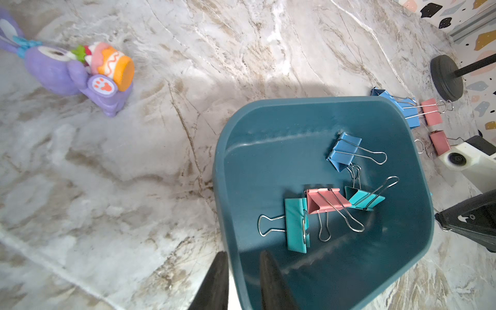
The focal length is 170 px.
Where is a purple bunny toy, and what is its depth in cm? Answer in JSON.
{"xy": [62, 74], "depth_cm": 11.3}
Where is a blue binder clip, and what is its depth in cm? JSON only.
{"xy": [345, 149], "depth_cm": 23.3}
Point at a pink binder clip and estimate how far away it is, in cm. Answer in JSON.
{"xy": [326, 200], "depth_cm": 20.1}
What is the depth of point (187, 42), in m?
0.187
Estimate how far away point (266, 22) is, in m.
0.238
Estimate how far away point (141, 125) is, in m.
0.155
